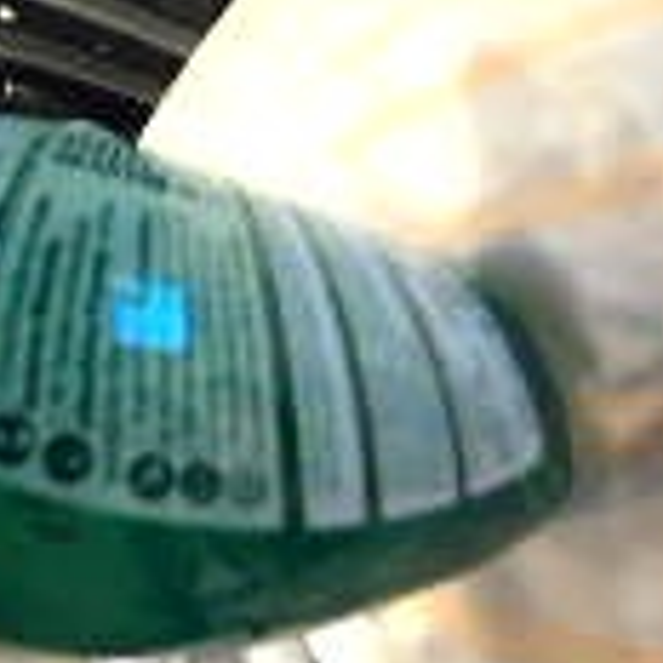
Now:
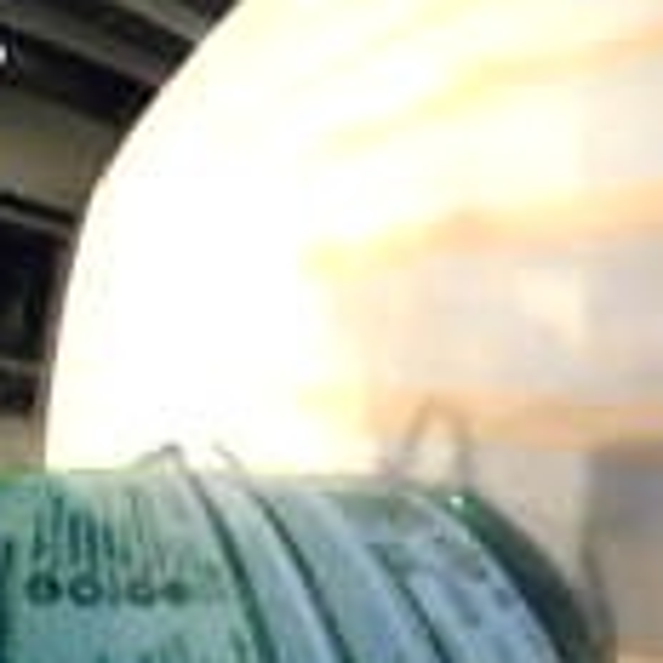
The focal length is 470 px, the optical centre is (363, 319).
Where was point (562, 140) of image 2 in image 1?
[451, 34]
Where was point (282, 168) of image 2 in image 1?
[258, 121]
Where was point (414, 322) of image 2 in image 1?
[353, 196]
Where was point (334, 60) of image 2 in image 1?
[295, 30]
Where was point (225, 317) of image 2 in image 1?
hidden
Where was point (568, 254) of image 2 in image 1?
[457, 108]
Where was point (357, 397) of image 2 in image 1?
hidden
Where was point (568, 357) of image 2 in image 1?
[462, 179]
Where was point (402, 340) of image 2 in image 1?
[345, 212]
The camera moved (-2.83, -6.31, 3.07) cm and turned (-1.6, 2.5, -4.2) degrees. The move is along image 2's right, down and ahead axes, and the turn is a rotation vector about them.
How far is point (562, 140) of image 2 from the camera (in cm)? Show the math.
Match in image 1: (451, 34)
Lens distortion: too large to triangulate
Depth by eye ≈ 14.2 cm
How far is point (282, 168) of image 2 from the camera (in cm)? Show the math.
Match in image 1: (258, 121)
Lens distortion: too large to triangulate
Depth by eye ≈ 27.0 cm
